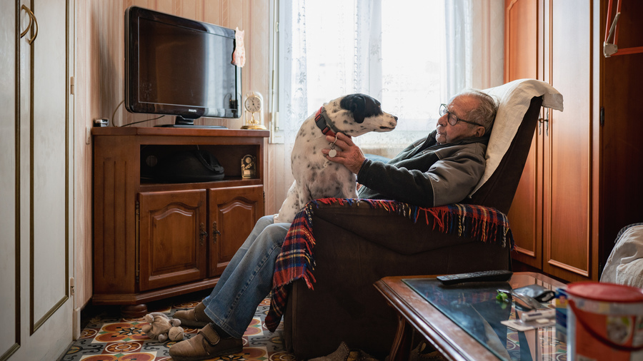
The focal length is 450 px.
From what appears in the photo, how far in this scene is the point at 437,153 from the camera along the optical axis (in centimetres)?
166

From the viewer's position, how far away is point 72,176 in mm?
1762

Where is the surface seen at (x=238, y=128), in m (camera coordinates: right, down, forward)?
(-0.56, -0.35, 3.04)

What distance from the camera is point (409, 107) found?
3.28 m

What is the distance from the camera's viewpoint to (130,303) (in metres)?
2.12

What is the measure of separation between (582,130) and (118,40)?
2702 millimetres

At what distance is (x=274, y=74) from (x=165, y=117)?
791 mm

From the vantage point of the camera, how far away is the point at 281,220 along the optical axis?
1792 millimetres

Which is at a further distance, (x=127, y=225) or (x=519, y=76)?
(x=519, y=76)

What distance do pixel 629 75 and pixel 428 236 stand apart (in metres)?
1.64

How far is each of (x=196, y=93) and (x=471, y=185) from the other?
66.8 inches

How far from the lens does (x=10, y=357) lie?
1.26m

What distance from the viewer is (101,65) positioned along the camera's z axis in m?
2.42

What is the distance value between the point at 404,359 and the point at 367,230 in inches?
17.9

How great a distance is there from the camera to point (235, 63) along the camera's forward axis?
107 inches

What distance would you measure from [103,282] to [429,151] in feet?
5.31

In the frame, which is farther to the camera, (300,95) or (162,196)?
(300,95)

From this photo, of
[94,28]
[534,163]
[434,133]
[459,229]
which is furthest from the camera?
[534,163]

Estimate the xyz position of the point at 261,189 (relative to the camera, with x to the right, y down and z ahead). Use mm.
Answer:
(-342, 51, 2576)

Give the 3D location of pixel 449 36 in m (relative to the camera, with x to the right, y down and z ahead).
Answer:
(0.95, -1.07, 3.33)

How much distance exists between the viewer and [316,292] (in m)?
1.49

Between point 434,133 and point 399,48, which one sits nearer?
point 434,133

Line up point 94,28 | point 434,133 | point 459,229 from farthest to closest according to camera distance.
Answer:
1. point 94,28
2. point 434,133
3. point 459,229
